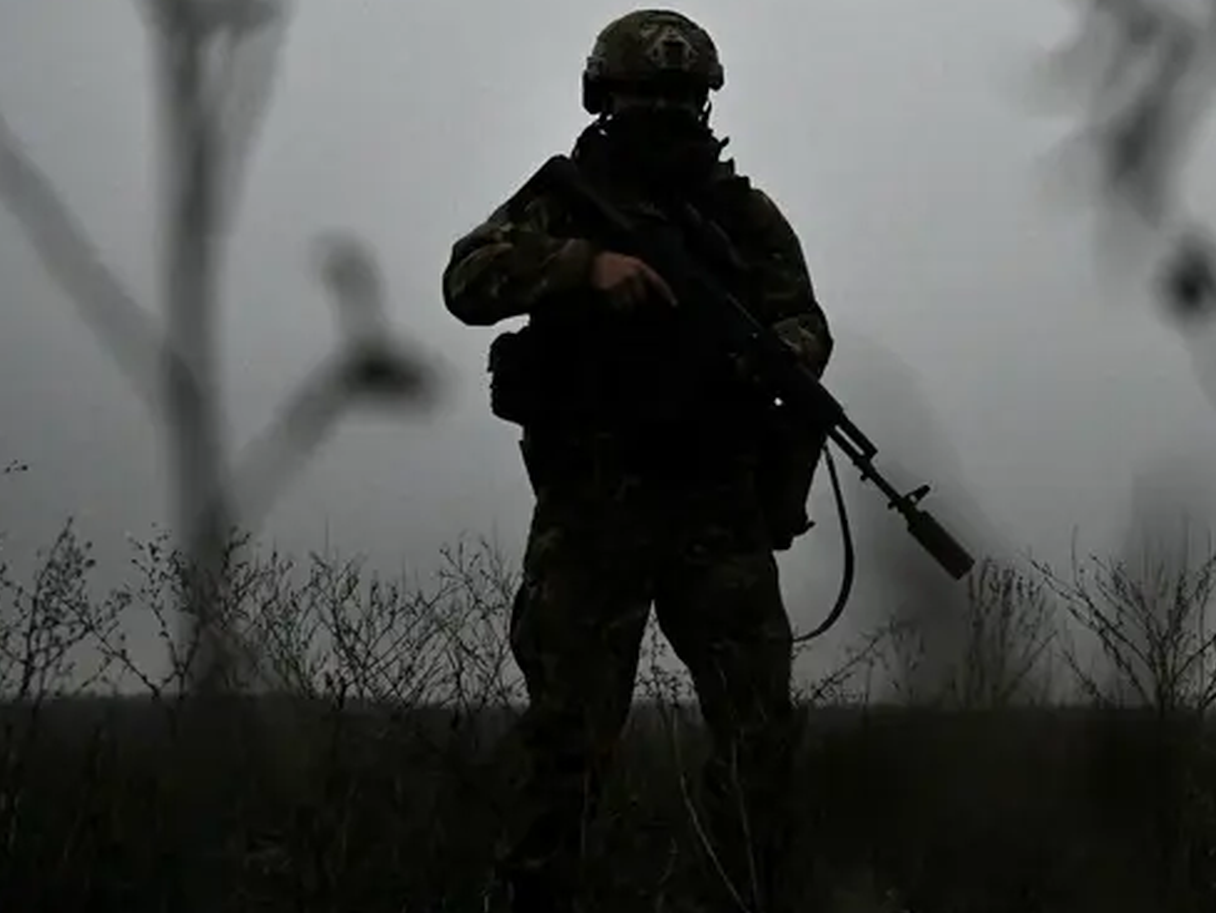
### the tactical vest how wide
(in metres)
0.49

